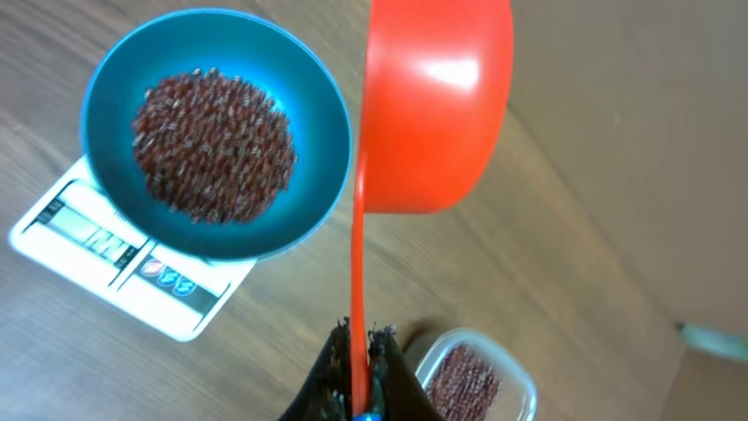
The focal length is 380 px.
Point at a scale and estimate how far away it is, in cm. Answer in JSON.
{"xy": [172, 287], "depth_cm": 30.6}
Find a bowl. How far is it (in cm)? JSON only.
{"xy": [193, 39], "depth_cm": 25.5}
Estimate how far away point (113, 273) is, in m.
0.290
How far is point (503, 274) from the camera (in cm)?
48.3
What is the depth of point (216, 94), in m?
0.290
